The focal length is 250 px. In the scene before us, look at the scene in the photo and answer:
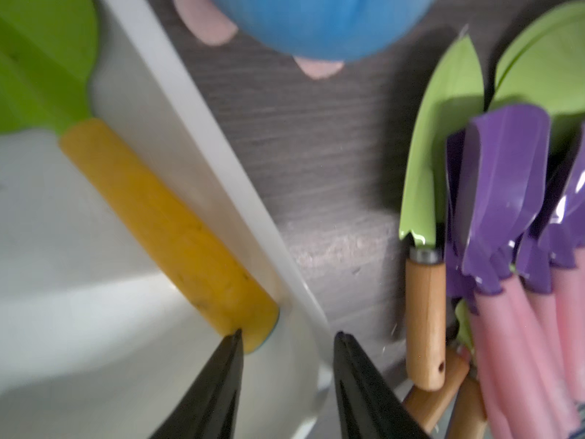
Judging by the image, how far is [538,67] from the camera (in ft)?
0.445

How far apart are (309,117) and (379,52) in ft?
0.146

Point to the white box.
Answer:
(215, 152)

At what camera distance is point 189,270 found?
0.276 feet

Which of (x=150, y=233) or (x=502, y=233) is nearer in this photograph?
(x=150, y=233)

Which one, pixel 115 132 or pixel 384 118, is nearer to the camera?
pixel 115 132

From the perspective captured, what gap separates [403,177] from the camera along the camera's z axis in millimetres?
144

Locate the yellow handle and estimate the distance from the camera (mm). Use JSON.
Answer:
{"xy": [162, 224], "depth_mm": 81}

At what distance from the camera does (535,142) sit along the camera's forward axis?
134 millimetres

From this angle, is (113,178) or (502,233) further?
(502,233)

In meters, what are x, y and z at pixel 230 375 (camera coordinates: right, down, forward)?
(-0.020, 0.047, 0.080)

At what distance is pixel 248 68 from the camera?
0.339ft

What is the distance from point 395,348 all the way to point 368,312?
0.045 meters

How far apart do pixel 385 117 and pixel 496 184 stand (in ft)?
0.232

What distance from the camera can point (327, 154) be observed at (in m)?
0.126

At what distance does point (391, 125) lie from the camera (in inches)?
5.17

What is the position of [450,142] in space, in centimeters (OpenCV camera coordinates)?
(8.0, -3.7, 12.6)

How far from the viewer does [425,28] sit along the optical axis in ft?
0.398

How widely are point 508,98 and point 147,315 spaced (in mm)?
219
